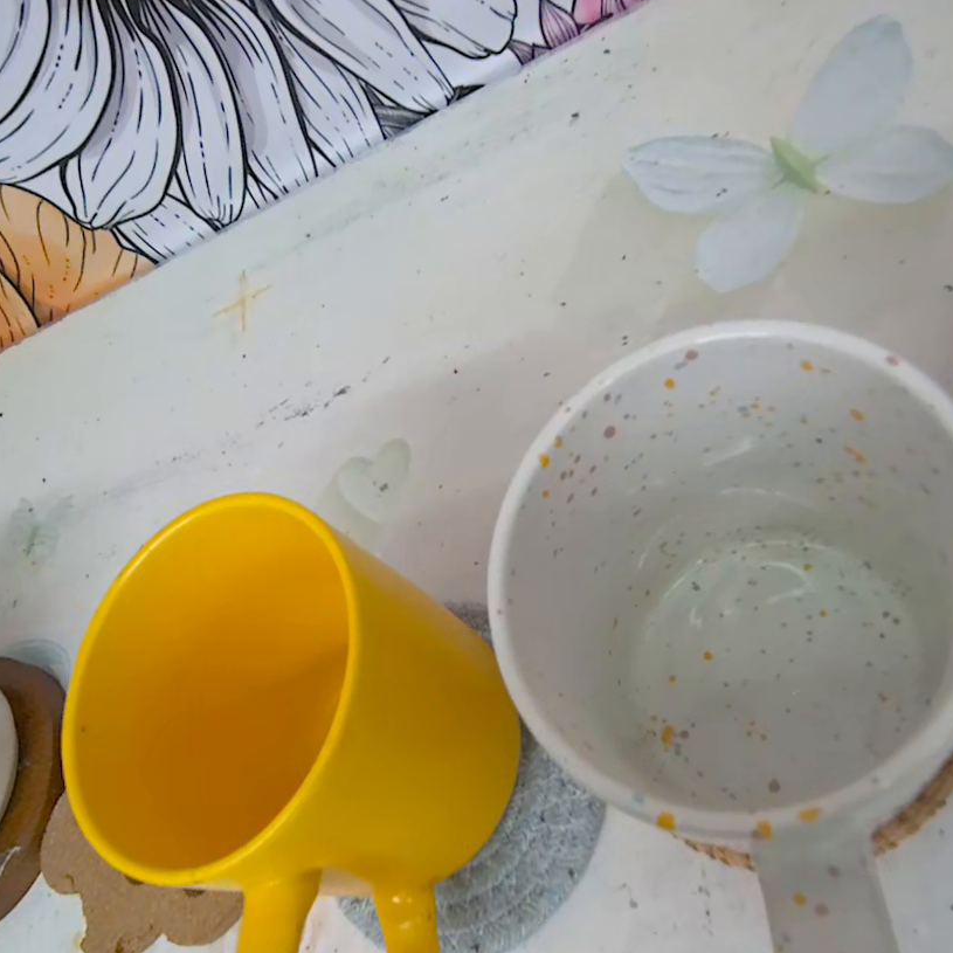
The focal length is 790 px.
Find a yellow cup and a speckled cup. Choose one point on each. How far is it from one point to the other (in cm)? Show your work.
Yellow cup: pixel (214, 667), depth: about 21.4 cm
Speckled cup: pixel (752, 545), depth: about 22.5 cm
Offset across the image: about 15.3 cm
Depth offset = 22.5 - 21.4 = 1.1 cm
Total distance = sqrt(offset across the image^2 + depth offset^2) = sqrt(15.3^2 + 1.1^2) = 15.3 cm
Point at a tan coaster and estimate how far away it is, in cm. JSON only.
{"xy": [136, 910], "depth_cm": 28.3}
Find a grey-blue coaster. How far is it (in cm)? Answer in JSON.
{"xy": [503, 896], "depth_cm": 23.1}
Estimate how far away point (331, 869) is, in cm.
17.6
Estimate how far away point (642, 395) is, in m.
0.16
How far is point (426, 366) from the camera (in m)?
0.32
